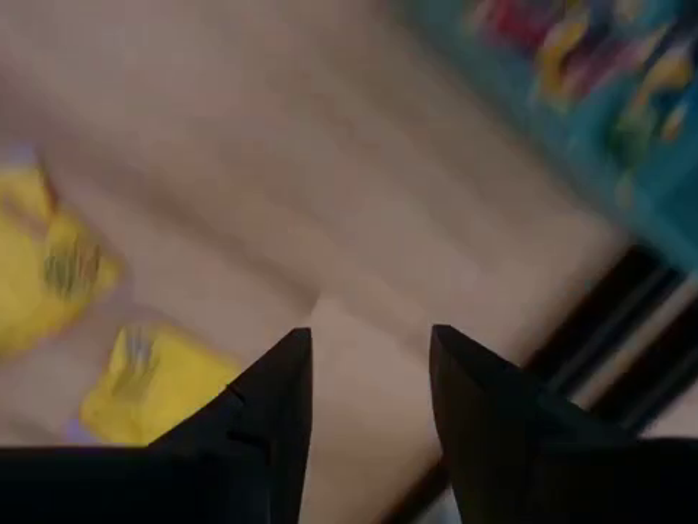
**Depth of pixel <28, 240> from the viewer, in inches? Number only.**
7

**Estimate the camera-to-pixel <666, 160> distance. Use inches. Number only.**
9

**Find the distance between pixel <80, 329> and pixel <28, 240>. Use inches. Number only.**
2

